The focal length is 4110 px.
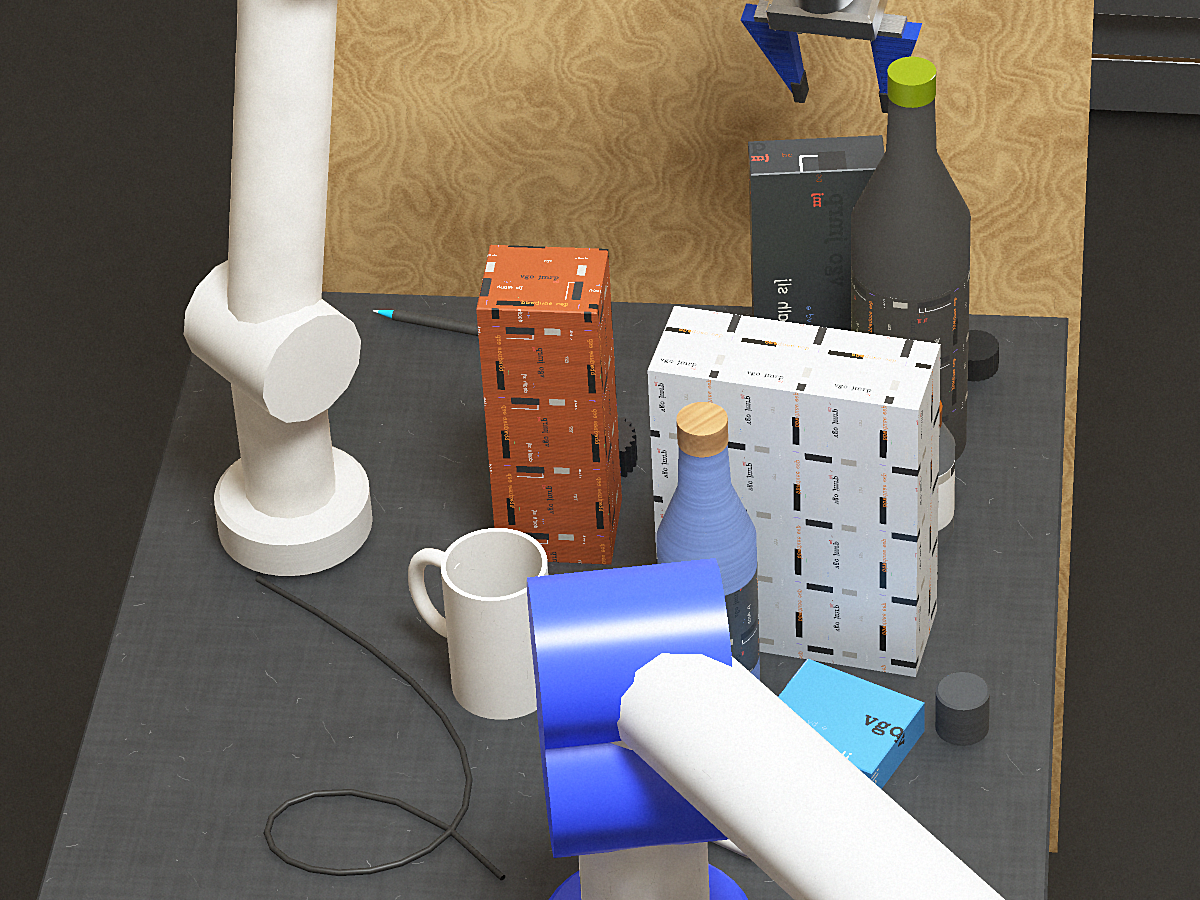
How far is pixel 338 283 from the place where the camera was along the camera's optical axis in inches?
128.79

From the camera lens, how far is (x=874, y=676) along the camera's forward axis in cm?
256.1

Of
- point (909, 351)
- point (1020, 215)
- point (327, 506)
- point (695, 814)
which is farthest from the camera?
point (1020, 215)

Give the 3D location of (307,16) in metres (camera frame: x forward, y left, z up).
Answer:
(2.419, 0.172, 0.255)

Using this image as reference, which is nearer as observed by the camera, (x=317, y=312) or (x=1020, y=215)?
(x=317, y=312)

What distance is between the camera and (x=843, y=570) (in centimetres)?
251.4

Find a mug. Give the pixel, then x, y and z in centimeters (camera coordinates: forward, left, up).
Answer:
(485, 617), at (248.9, 6.9, -10.2)

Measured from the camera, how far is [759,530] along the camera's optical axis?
251.2 cm

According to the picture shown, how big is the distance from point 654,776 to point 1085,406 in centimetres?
189.8

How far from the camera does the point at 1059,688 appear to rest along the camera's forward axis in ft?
11.423

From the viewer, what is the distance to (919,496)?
2.465 m

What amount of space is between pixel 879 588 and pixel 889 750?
10.4cm

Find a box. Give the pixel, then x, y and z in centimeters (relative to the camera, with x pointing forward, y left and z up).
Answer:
(551,398), at (255.8, 3.0, 3.2)

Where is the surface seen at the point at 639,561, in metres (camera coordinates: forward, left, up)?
(2.649, -0.025, -0.072)

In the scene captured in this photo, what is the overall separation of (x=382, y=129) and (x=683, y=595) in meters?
1.029

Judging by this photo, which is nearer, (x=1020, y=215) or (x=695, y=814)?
(x=695, y=814)

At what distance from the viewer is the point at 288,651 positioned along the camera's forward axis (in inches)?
102.38

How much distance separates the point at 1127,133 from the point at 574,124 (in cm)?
138.3

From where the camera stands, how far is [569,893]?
2.388 metres
